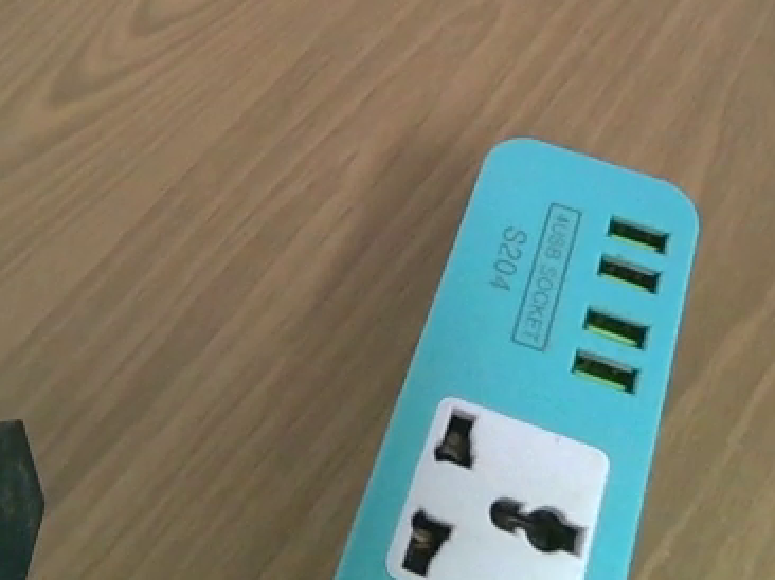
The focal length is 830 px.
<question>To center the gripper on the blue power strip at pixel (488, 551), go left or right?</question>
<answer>right</answer>
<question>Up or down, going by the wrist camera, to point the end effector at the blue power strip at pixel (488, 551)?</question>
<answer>down</answer>
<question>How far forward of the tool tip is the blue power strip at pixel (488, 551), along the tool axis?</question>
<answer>roughly 3.2 cm</answer>
